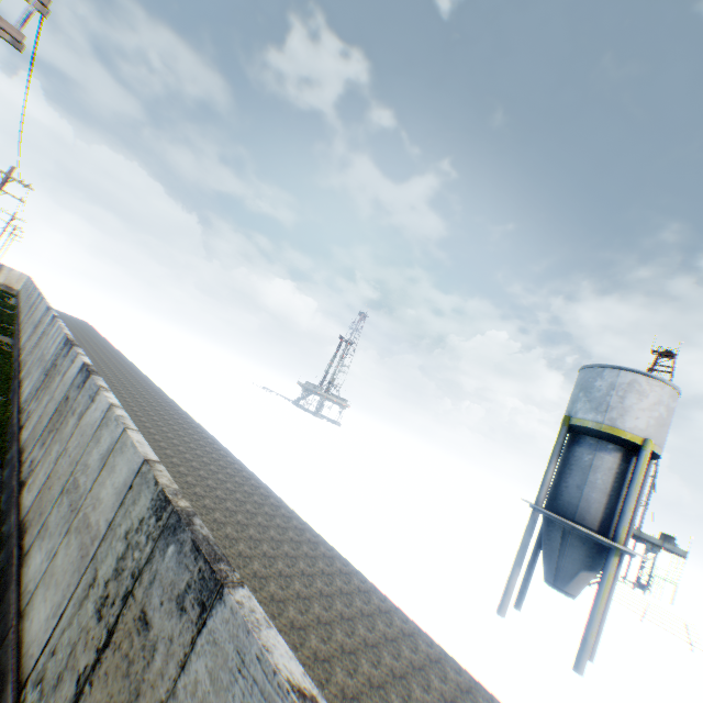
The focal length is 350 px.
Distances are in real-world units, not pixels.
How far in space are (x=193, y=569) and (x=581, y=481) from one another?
18.2 m

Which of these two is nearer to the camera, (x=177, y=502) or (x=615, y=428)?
(x=177, y=502)

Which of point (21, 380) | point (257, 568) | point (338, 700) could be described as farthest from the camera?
point (21, 380)

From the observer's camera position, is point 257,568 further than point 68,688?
Yes

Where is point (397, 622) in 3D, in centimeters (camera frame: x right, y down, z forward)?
(148, 877, 1138)

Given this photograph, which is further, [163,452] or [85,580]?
[163,452]

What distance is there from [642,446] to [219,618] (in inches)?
742

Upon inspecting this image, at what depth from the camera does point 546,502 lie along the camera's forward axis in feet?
56.9

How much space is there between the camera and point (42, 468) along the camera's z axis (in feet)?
24.5

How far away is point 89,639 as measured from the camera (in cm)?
373

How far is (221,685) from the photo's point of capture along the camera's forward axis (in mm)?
2469

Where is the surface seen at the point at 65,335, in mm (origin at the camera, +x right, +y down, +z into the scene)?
(-10144, -565, 12461)

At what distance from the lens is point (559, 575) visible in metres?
15.9

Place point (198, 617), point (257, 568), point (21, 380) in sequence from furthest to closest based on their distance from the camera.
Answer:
point (21, 380) > point (257, 568) > point (198, 617)

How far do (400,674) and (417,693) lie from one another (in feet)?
1.78

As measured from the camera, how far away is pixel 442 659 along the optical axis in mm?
10461

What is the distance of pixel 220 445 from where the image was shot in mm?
22906

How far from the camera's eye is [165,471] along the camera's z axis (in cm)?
453

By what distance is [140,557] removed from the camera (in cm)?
377

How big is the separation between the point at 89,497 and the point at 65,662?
6.72 ft

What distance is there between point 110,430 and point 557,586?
19065 millimetres

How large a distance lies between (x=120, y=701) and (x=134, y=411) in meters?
21.8

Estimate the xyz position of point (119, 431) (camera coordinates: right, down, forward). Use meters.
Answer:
(-3.70, 1.27, 5.61)
